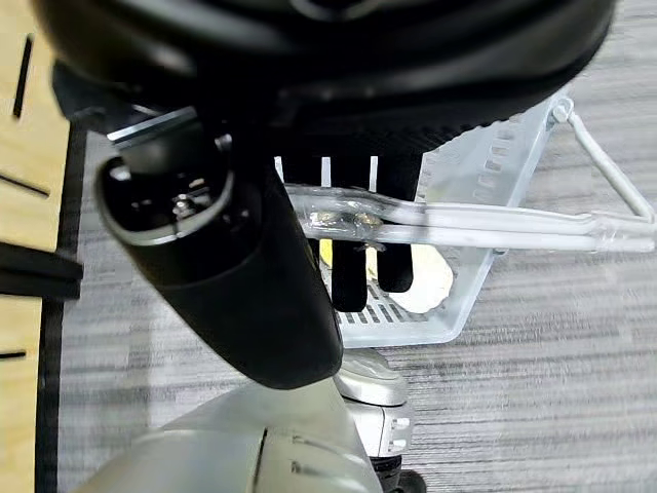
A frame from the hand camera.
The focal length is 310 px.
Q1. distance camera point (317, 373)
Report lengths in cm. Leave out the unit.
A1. 8.6

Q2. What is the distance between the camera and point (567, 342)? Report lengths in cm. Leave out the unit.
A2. 55.2

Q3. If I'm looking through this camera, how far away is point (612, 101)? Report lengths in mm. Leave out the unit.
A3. 610

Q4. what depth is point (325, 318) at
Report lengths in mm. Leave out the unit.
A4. 79

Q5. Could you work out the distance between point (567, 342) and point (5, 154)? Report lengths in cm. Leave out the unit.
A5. 106.5

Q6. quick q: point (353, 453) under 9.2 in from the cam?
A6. Yes.

